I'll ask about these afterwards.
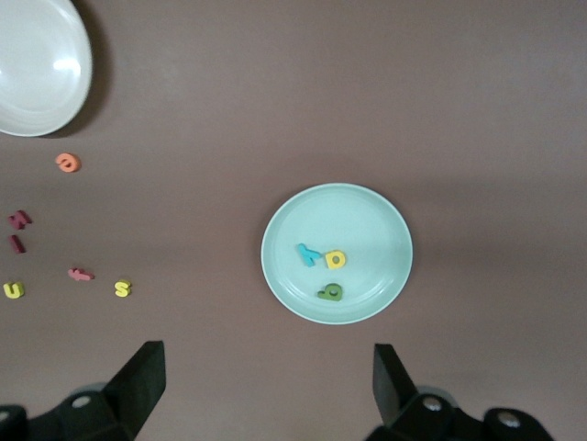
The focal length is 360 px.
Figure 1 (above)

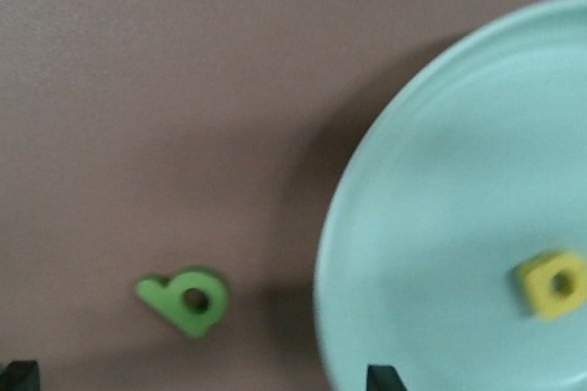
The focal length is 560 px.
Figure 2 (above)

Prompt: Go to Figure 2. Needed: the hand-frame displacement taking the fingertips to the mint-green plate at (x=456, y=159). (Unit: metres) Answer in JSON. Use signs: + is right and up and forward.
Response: {"right_m": 0.092, "up_m": 0.060, "forward_m": 0.053}

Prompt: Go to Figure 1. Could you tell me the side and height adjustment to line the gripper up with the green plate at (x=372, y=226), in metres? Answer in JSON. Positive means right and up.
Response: {"right_m": 0.116, "up_m": 0.017}

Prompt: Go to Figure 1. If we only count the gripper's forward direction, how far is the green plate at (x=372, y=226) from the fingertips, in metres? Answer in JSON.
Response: {"value_m": 0.313}

